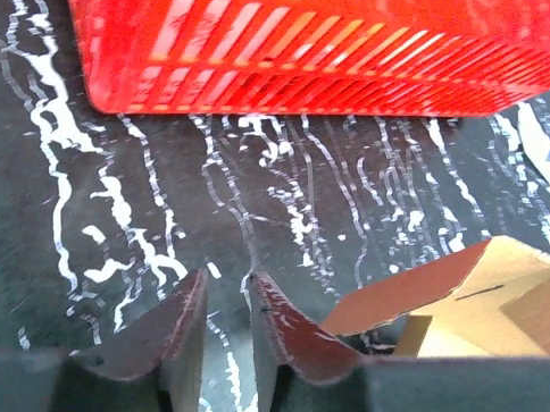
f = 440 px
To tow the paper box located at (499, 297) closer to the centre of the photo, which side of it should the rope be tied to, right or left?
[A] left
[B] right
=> [A] left
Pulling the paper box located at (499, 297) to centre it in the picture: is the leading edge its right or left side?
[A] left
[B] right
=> [A] left
